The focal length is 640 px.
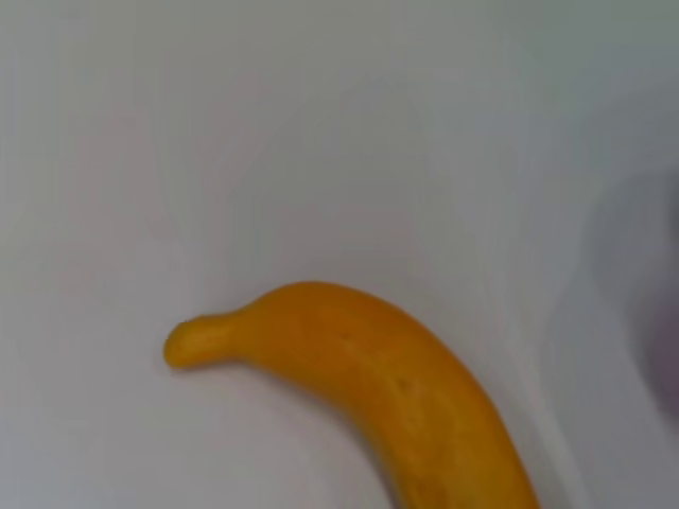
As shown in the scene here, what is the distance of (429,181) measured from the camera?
10.08 inches

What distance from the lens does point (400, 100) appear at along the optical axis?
27.7cm

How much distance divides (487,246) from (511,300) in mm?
23

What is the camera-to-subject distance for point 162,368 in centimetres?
22.7

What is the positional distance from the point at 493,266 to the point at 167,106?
0.155 m

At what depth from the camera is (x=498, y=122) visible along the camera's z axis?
269mm

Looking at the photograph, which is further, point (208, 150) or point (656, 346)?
point (208, 150)

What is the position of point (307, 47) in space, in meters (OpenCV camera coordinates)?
(-0.011, -0.096, 0.295)

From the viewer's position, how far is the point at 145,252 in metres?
0.248

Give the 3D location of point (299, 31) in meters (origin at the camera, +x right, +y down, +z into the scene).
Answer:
(-0.015, -0.104, 0.300)

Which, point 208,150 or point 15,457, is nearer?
point 15,457

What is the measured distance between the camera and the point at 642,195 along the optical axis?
9.84 inches

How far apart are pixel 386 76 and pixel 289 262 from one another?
100 mm

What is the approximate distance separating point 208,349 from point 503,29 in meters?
0.195

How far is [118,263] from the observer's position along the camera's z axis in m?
0.247

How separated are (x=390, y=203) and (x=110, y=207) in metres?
0.111

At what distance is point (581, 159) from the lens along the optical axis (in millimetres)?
259

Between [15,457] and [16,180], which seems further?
[16,180]

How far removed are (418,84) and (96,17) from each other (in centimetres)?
15.8

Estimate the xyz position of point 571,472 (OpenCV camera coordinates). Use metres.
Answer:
(0.075, 0.068, 0.205)

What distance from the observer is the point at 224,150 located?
269mm
